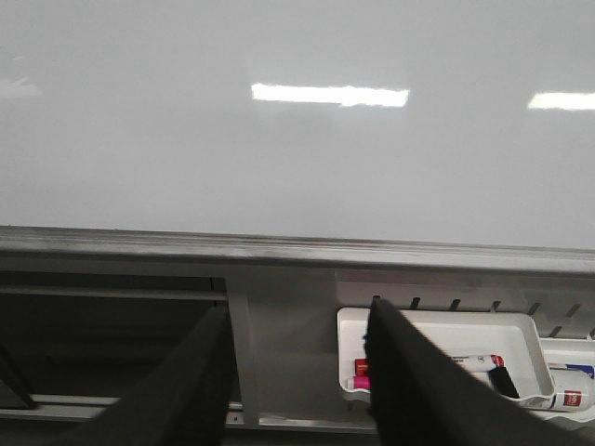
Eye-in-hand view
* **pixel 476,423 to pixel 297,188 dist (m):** 0.280
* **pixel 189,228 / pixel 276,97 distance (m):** 0.119
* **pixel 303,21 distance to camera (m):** 0.306
